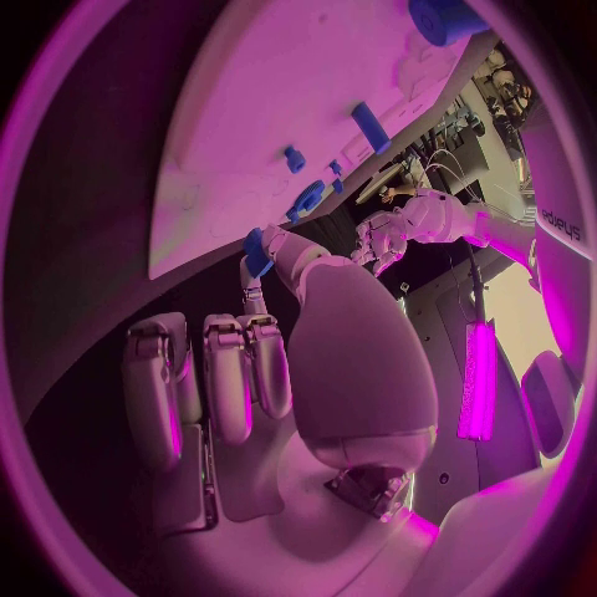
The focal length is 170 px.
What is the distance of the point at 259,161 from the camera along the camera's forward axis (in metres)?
0.098

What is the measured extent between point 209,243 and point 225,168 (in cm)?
10.9

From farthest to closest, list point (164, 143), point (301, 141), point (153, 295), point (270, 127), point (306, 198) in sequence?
point (306, 198), point (153, 295), point (301, 141), point (270, 127), point (164, 143)

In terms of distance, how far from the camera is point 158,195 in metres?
0.073

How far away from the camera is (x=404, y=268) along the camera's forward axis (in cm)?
236.7

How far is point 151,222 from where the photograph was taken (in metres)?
0.085

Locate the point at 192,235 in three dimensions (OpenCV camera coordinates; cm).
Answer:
(-9.5, -4.7, 13.6)

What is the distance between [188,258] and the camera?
0.163m

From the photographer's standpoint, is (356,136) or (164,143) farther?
(356,136)

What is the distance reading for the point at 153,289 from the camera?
161 mm

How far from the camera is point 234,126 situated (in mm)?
60

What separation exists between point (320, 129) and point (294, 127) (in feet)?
0.116

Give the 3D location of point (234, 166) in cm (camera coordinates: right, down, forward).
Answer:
(-3.6, -6.4, 8.6)

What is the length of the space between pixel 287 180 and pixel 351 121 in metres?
0.090

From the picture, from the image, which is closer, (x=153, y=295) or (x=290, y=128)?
(x=290, y=128)

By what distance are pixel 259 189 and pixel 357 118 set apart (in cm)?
10.8

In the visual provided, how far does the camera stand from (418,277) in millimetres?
2354

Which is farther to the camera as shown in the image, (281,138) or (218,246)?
(218,246)

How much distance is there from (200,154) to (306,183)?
0.635 feet

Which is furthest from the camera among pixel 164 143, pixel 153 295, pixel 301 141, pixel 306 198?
pixel 306 198

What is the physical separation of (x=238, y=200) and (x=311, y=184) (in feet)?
0.470

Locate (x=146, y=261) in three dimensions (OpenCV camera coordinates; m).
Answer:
(-0.132, -0.026, 0.115)

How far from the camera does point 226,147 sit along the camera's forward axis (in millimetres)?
69
